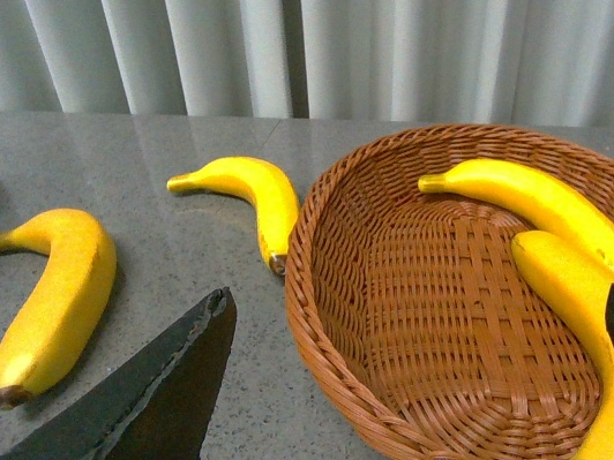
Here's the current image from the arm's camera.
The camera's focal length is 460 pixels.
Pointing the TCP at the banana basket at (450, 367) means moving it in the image down.
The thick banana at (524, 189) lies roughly 0.299 m from the fingertips.
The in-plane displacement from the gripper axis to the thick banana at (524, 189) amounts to 0.117 m to the right and 0.114 m down.
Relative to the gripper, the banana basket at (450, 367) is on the right.
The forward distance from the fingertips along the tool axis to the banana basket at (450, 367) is 0.103 m.
